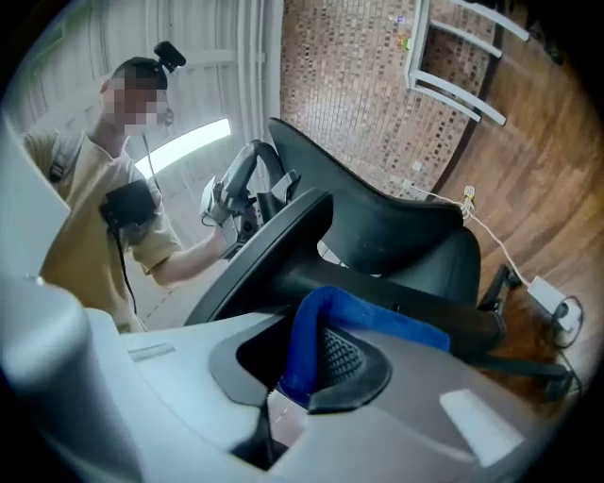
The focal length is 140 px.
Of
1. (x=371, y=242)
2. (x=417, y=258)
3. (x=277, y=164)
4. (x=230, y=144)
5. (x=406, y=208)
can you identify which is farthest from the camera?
(x=230, y=144)

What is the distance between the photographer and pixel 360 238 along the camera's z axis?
0.419 meters

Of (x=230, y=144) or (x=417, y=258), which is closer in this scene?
(x=417, y=258)

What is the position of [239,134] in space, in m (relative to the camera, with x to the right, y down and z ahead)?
(-1.062, -1.719, 1.963)

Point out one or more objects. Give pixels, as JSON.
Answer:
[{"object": "blue cloth", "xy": [377, 321]}, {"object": "dark chair bar", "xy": [472, 330]}]

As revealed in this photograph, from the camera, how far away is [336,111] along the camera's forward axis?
4.424 feet

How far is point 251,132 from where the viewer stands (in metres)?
1.818

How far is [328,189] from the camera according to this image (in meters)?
0.391

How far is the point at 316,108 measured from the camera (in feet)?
4.727

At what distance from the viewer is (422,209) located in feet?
0.726

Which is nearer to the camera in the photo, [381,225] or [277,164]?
[381,225]

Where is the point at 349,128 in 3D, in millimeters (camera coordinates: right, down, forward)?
(555, -1292, 1412)

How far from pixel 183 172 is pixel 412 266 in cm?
258.1

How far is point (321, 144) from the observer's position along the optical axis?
1759 millimetres

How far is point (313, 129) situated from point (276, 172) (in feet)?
5.355

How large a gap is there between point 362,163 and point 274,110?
156.8 centimetres

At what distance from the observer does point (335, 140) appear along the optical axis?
1.603m

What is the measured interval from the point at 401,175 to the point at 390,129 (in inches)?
21.18
